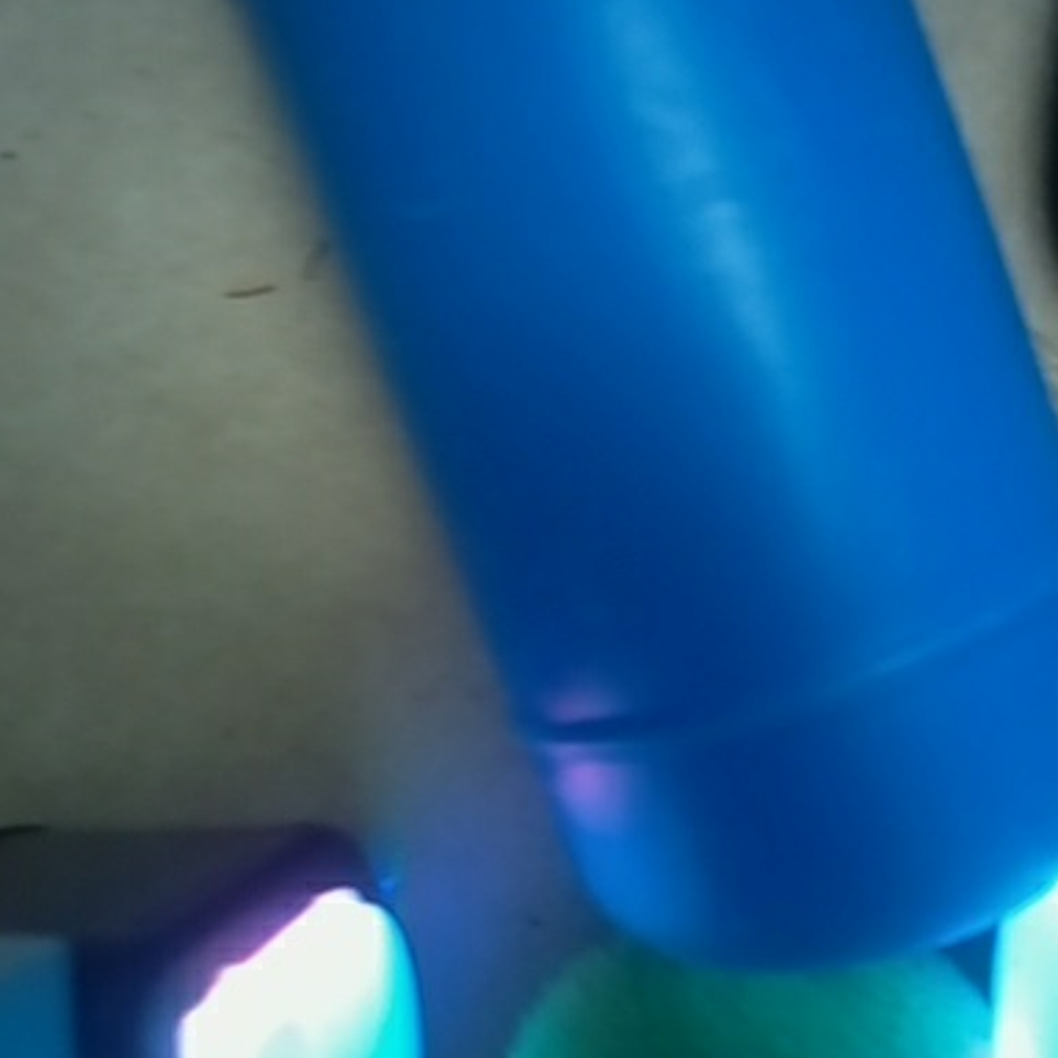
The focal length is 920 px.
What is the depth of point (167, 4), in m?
0.05
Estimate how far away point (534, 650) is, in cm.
4.0
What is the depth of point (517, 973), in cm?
6.3
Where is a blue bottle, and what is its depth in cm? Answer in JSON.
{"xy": [628, 133], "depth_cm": 3.4}
